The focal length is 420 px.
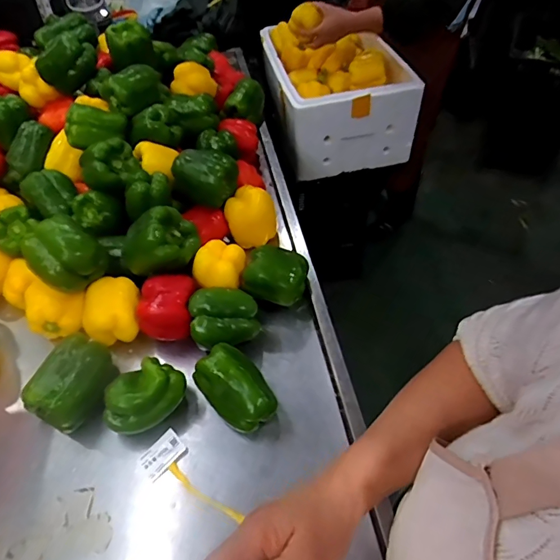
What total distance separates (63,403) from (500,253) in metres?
1.671

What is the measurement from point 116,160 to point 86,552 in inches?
22.71

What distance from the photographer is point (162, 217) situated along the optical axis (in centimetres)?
64.8

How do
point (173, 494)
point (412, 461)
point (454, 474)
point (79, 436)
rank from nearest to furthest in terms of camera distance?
point (454, 474) < point (412, 461) < point (173, 494) < point (79, 436)

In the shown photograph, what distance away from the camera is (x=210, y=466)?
1.858 feet

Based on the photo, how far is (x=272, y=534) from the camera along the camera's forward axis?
0.984 ft

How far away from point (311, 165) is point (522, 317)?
947mm

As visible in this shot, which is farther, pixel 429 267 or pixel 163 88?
pixel 429 267

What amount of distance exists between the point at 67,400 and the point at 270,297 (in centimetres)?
32.2

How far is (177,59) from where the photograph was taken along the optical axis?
1020 mm

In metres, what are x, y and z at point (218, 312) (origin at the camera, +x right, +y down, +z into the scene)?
(-0.091, 0.048, 0.632)

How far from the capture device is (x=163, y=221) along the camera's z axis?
64.9 cm

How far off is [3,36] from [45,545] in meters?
1.202

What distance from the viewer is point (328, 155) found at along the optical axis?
46.14 inches

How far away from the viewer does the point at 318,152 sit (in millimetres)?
1161

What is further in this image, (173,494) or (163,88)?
(163,88)

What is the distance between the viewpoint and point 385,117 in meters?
1.096

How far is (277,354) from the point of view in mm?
665

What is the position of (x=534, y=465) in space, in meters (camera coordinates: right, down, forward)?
(0.134, 0.097, 0.226)

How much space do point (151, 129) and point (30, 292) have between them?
359 mm

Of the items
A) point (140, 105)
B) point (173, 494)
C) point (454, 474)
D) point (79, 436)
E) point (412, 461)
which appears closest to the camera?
point (454, 474)

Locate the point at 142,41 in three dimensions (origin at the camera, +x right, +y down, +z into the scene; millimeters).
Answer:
(-289, -500, 880)

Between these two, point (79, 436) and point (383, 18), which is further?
point (383, 18)
